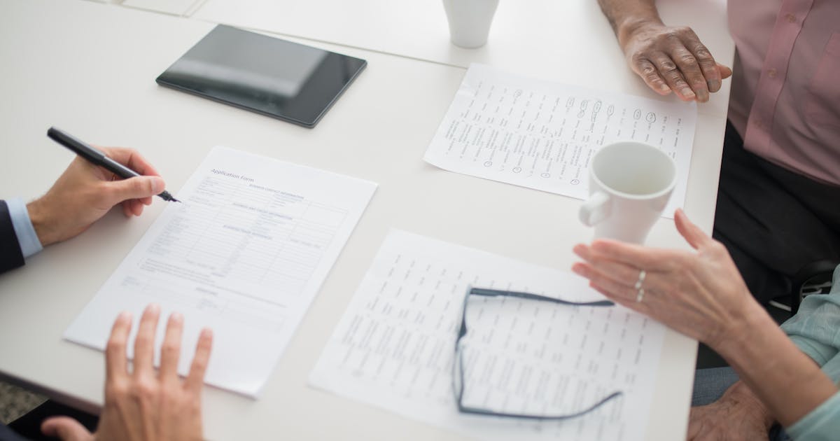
How much length does the black pen at (x=97, y=157) have?
A: 0.071 meters
B: 0.139 meters
Answer: B
Which is at a greater distance from the camera, the black tablet or the black eyeglasses?
A: the black eyeglasses
B: the black tablet
Answer: B
Does the white cup at (x=627, y=190) surpass 0.04 meters in width?
A: Yes
B: No
Answer: A
Width of the black pen at (x=97, y=157) please.
Answer: 0.013 meters
In the real world, how wide is the black eyeglasses?
A: 0.137 meters
B: 0.072 meters
Answer: A
